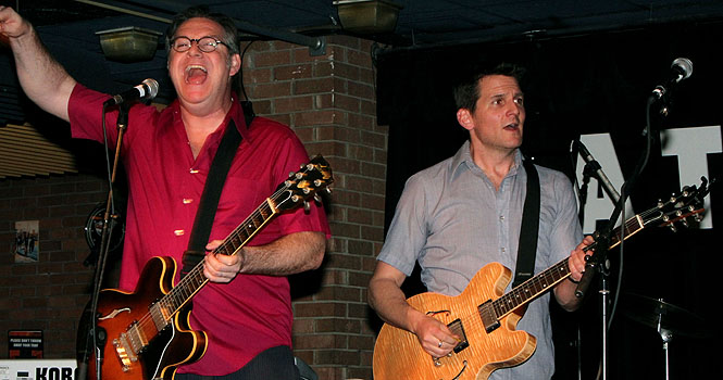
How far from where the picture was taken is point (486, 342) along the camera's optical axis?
4.36 m

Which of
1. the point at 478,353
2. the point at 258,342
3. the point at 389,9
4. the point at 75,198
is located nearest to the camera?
the point at 258,342

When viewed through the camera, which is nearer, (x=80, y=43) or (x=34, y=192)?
(x=80, y=43)

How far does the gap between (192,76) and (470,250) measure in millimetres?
1476

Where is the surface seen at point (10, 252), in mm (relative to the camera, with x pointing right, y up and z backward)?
(-3871, -689, -11406)

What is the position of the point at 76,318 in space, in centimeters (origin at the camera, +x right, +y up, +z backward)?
(-296, -134, -1077)

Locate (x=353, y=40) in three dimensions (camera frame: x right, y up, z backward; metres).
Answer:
(-0.06, 1.13, -7.79)

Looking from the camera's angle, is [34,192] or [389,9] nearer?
[389,9]

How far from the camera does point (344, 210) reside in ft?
25.2

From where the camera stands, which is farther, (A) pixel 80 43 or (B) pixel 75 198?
(B) pixel 75 198

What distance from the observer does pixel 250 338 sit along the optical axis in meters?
3.59

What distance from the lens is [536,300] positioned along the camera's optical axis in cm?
446

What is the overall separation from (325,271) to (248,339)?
13.0 feet

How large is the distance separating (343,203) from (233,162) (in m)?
3.93

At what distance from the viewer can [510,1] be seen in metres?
6.89

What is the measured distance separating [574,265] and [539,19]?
3.57 m

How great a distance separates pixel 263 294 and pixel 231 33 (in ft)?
3.50

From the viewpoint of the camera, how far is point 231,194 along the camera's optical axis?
3734 millimetres

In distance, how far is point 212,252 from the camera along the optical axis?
11.7 ft

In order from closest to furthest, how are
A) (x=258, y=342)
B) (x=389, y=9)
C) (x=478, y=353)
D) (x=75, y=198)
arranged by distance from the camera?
(x=258, y=342) → (x=478, y=353) → (x=389, y=9) → (x=75, y=198)

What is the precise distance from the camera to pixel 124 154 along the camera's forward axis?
4031 millimetres

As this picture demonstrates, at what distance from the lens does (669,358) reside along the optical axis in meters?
6.65

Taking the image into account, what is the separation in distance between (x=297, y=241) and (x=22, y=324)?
8.31 metres
